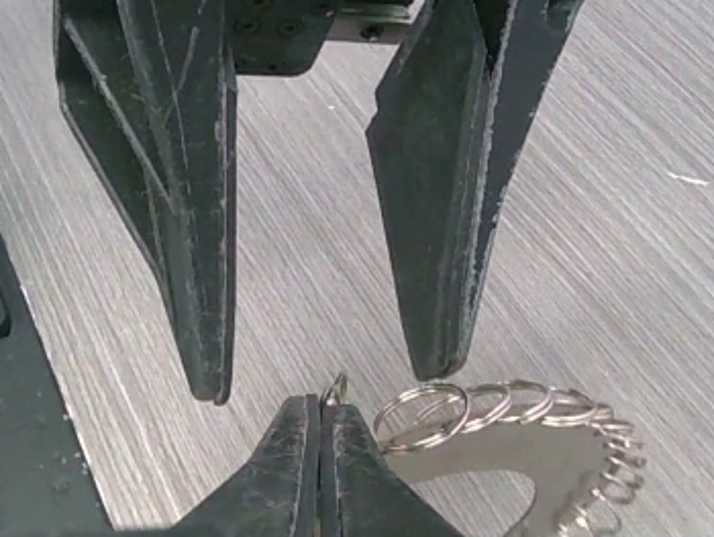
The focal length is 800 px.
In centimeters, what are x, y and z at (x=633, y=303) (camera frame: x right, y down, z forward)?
(14.8, 1.9, 43.1)

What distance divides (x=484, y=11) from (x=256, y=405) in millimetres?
282

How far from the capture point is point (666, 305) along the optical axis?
0.430 m

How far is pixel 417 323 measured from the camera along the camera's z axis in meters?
0.180

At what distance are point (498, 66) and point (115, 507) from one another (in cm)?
29.9

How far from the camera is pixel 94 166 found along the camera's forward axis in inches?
6.92

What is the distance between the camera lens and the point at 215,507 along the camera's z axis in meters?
0.089

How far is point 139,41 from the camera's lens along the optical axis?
12.7 centimetres

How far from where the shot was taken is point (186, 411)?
0.397 m

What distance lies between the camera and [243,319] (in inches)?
16.85

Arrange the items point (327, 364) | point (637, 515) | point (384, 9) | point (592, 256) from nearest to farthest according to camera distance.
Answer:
point (384, 9) → point (637, 515) → point (327, 364) → point (592, 256)

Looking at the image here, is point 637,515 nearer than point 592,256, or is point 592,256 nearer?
point 637,515

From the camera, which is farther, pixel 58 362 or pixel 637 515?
pixel 58 362

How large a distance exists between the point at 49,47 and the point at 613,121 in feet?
1.246

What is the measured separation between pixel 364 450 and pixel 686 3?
55.6 cm

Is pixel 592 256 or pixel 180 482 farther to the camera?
pixel 592 256

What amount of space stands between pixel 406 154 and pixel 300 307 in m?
0.257

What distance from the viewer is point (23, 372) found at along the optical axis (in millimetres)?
411

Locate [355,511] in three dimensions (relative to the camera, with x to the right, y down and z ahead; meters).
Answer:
(0.000, 0.027, 0.088)

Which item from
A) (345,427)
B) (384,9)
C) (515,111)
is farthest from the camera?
(384,9)

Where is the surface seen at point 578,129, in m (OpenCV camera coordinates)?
(0.137, -0.085, 0.505)

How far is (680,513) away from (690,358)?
85 millimetres

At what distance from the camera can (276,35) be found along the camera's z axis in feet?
0.603
